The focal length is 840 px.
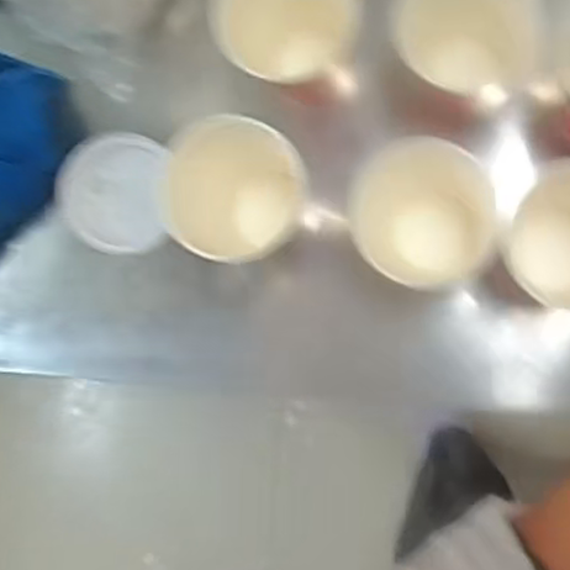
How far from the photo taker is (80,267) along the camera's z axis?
642 millimetres

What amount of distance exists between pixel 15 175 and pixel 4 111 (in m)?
0.046

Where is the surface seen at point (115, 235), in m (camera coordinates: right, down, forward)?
(-0.121, -0.037, 0.630)

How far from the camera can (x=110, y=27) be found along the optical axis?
1.872 feet

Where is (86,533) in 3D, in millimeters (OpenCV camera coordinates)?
(-349, 445, 1609)

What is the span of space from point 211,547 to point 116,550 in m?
0.186

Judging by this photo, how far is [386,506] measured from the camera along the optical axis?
1.401 meters

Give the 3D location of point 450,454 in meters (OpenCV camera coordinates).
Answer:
(0.247, 0.250, 1.242)

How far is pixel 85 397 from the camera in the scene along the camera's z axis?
158.4 centimetres

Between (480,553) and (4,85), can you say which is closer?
(480,553)

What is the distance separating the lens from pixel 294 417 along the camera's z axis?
1467 mm

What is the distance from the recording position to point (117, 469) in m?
1.575

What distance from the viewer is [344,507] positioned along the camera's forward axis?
4.689ft

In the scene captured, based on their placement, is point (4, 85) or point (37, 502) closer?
point (4, 85)

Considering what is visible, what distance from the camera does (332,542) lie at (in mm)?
1429

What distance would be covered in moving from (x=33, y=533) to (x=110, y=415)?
0.267m

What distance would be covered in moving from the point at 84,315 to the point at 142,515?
99.4cm

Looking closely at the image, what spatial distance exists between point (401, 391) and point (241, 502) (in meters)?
0.340

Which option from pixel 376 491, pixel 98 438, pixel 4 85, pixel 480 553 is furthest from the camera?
pixel 98 438

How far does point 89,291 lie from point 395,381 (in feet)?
2.795

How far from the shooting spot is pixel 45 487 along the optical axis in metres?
1.625

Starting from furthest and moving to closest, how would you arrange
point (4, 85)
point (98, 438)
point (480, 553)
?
1. point (98, 438)
2. point (4, 85)
3. point (480, 553)

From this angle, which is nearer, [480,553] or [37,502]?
[480,553]
